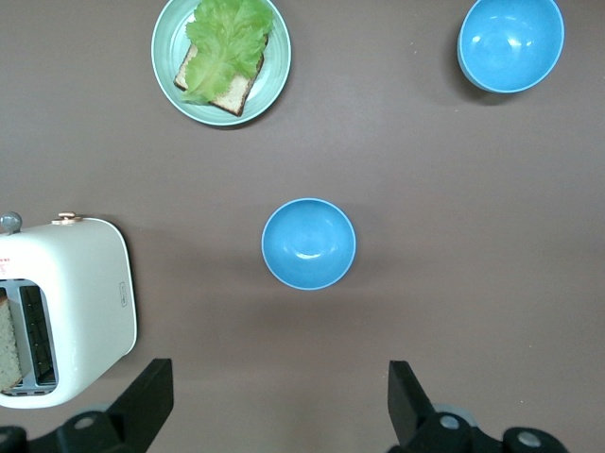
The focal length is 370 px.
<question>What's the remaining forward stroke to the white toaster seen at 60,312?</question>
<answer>approx. 26 cm</answer>
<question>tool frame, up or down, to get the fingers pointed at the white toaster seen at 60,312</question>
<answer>down</answer>
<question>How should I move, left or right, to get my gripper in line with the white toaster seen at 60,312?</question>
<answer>left</answer>
